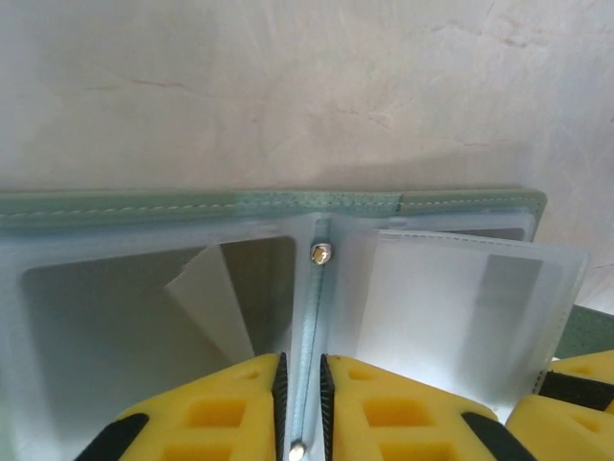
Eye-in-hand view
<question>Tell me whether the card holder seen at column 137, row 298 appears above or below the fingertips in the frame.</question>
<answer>The card holder seen at column 137, row 298 appears above the fingertips in the frame.</answer>
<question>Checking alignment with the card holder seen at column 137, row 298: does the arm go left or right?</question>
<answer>To line up with the card holder, the gripper must shift left.</answer>
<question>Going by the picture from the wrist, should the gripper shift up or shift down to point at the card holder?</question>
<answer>To line up on the card holder, the camera view shows the gripper should go up.</answer>
